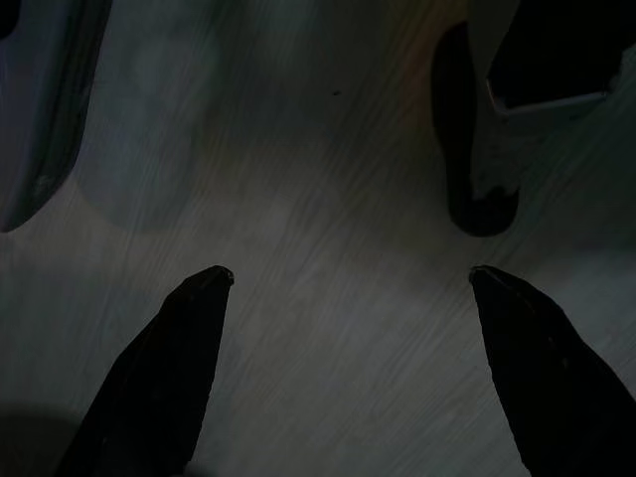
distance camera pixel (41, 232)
About 0.473 m.

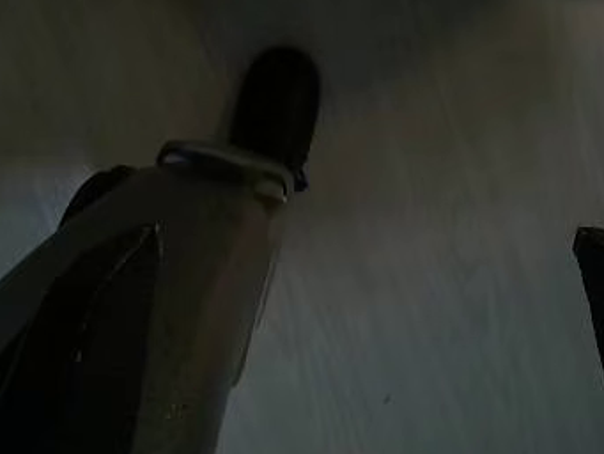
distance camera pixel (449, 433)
About 0.690 m.

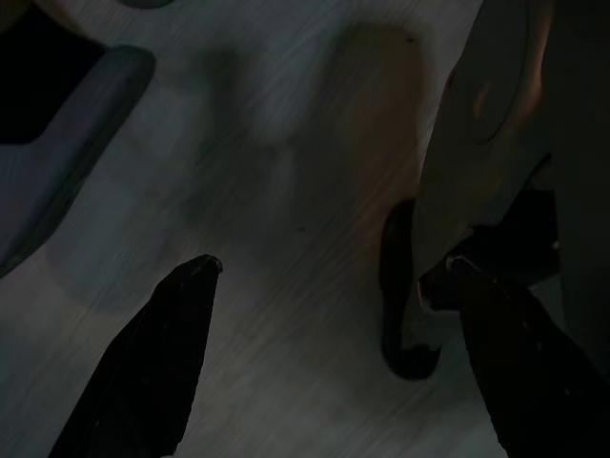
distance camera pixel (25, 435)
About 0.484 m.

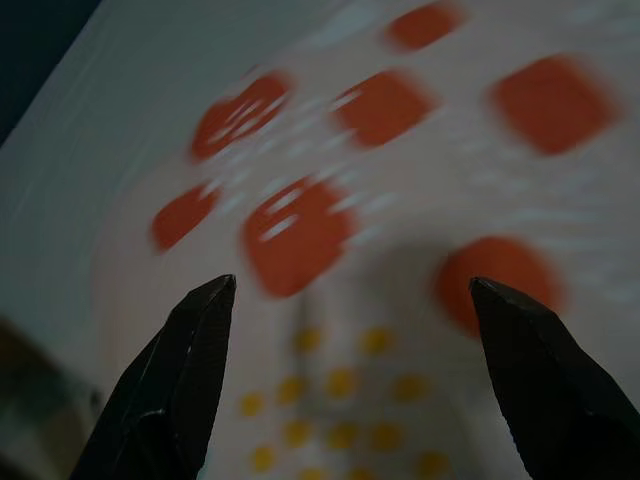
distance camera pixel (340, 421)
About 0.182 m.

